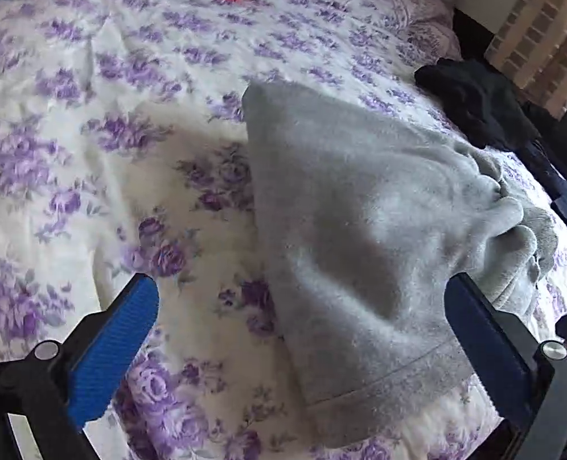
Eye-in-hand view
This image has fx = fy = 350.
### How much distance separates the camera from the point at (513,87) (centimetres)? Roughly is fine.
73

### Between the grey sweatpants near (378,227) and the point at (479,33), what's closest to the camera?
grey sweatpants near (378,227)

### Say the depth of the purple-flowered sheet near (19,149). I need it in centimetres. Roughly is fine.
17

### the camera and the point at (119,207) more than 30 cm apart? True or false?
false

